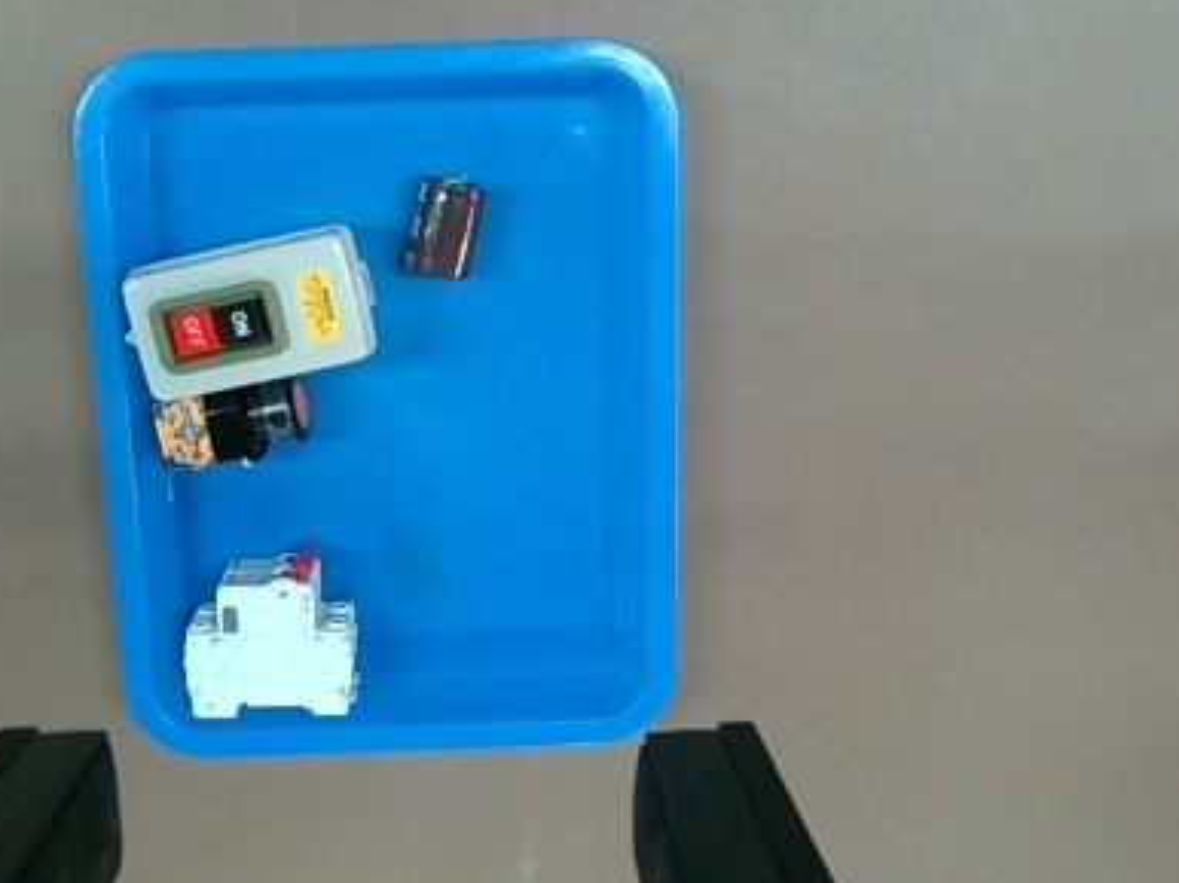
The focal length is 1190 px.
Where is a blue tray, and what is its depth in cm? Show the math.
Position in the image: (481, 484)
Opposite edges: (374, 48), (393, 751)
Size in pixels = sqrt((393 - 374)^2 + (751 - 48)^2) = 703 px
Actual size: about 32.9 cm
Depth = focal length * actual size / size in pixels = 1190 * 32.9 / 703 = 55.7 cm
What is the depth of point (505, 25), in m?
0.53
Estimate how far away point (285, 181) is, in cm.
54.6
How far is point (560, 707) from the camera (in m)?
0.58
